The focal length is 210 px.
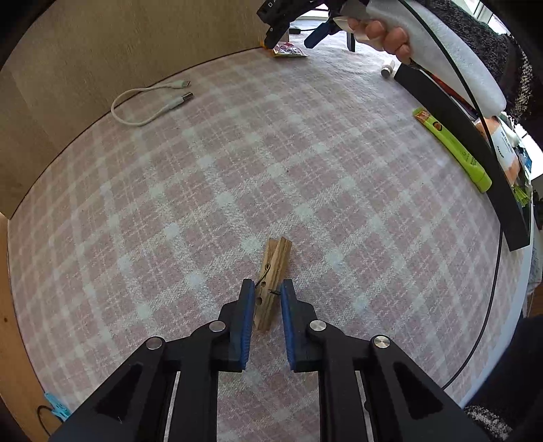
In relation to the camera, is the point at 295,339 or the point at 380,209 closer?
the point at 295,339

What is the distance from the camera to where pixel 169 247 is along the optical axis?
15.5cm

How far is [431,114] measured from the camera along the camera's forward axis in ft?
0.721

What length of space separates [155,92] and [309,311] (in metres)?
0.318

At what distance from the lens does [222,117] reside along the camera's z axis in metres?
0.195

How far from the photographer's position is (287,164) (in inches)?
7.04

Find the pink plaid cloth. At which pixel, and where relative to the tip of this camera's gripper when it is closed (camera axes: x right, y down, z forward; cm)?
(238, 170), offset (-2.7, -8.7, 4.6)

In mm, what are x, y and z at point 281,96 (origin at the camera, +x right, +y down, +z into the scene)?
(14, -156, 207)

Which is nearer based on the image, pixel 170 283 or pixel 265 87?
pixel 170 283

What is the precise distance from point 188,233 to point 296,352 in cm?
12.5

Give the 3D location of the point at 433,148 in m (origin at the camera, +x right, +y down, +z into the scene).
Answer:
(0.224, -0.113, 0.202)

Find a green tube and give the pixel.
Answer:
(451, 148)

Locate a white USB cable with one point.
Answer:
(174, 103)

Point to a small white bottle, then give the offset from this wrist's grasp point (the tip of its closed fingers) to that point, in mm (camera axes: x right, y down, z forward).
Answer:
[388,69], offset (204, -310, 101)

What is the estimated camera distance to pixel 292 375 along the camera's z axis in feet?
0.420

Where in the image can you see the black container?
[475, 143]

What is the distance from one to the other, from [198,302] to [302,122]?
196 mm

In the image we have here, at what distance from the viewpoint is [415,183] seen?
7.16 inches

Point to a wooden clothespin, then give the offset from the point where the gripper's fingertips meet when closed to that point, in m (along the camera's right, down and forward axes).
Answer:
(273,281), offset (0.004, -0.002, 0.005)

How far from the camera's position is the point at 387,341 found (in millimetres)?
61

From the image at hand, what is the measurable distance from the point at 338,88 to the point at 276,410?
0.355 metres

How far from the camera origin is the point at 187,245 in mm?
156
